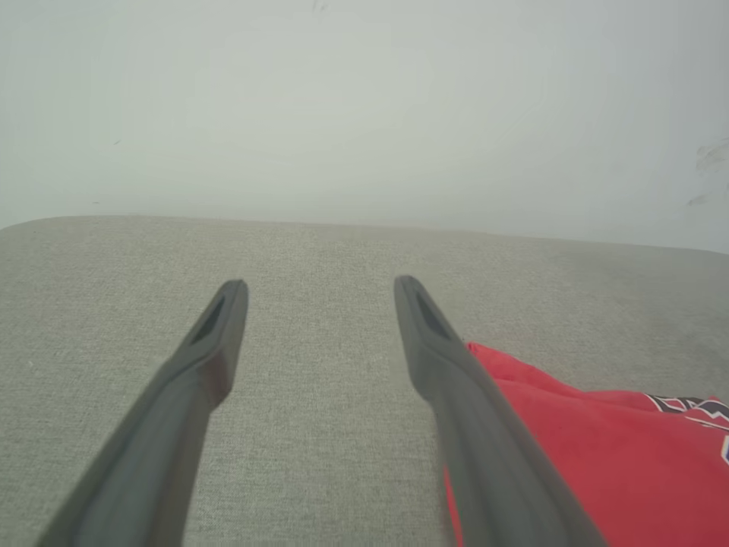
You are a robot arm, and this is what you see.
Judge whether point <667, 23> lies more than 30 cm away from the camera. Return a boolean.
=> True
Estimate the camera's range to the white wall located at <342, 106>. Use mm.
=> 587 mm
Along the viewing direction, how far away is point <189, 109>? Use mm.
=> 567 mm
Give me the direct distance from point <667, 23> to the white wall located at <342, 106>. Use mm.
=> 517 mm
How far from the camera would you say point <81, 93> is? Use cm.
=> 54 cm
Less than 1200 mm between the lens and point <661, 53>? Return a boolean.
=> True
